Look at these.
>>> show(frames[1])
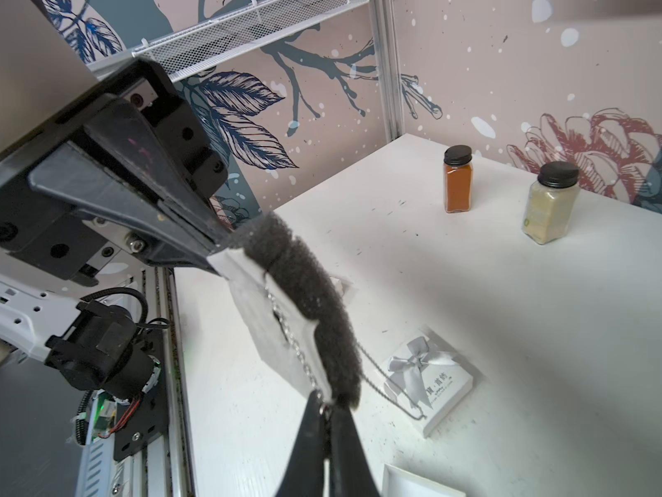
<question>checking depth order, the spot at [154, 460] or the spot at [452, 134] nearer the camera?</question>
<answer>the spot at [154, 460]</answer>
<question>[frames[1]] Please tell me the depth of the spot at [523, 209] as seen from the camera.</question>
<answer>48.8 centimeters</answer>
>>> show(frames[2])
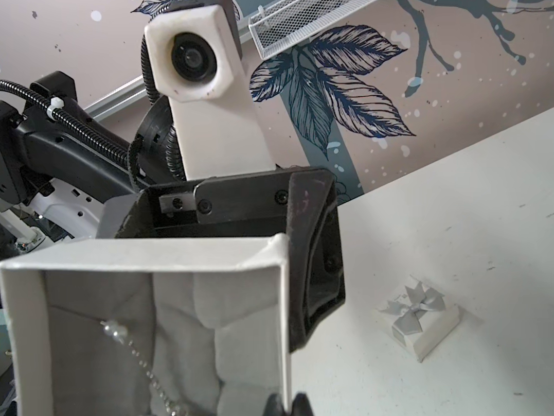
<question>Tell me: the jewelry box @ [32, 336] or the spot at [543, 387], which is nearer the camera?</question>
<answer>the jewelry box @ [32, 336]</answer>
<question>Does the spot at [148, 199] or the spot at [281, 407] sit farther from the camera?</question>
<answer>the spot at [148, 199]</answer>
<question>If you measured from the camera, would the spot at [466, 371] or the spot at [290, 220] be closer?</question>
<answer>the spot at [290, 220]</answer>
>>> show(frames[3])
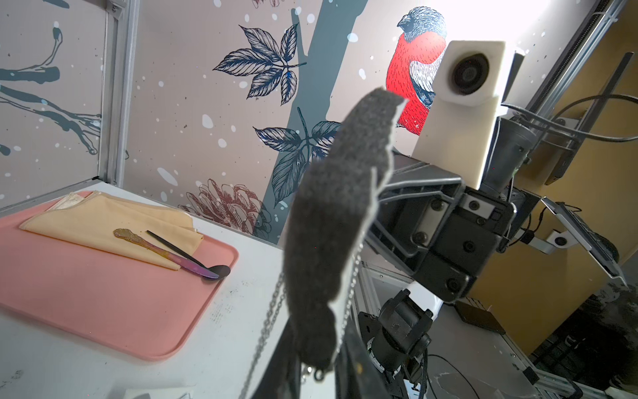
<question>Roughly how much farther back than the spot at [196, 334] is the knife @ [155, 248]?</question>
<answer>9.5 centimeters</answer>
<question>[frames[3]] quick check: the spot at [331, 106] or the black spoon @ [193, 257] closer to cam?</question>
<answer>the black spoon @ [193, 257]</answer>
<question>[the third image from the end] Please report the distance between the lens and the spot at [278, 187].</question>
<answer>76.1 centimeters</answer>
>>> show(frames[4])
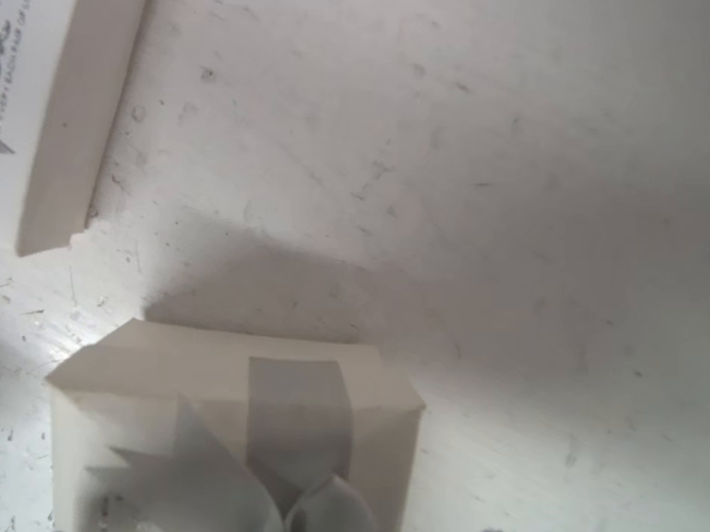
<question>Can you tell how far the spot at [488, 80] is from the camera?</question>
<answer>13.6 centimeters</answer>
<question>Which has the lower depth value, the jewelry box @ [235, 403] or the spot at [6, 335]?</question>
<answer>the jewelry box @ [235, 403]</answer>
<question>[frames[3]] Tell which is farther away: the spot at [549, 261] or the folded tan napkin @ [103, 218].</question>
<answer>the spot at [549, 261]</answer>
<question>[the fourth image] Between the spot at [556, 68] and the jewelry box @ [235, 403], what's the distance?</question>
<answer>11.0 centimeters</answer>
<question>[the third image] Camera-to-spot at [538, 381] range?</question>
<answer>58.4 centimeters</answer>
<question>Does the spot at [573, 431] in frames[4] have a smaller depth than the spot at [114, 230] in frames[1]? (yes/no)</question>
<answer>no</answer>
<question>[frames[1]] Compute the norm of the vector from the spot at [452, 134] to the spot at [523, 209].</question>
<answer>28.8 centimeters</answer>
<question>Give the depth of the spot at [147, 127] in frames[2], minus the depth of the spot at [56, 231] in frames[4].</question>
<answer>14.1 centimeters</answer>
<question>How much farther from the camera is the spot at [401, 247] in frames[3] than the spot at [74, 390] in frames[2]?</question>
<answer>3.0 centimeters</answer>
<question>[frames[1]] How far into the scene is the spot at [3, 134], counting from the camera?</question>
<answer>10.5 centimeters</answer>
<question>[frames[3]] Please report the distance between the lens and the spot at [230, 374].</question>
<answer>34.0 centimeters</answer>
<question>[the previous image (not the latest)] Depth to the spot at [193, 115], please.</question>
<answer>59.5 centimeters</answer>
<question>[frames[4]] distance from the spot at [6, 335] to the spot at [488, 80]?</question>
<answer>15.0 centimeters</answer>
